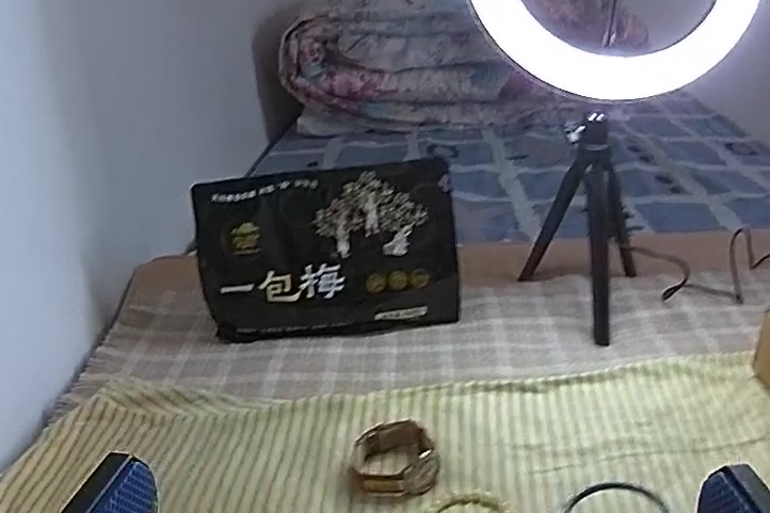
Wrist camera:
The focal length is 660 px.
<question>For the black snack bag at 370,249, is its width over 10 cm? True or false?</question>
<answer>true</answer>
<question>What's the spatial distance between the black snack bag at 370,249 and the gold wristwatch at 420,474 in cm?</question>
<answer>~23.4 cm</answer>
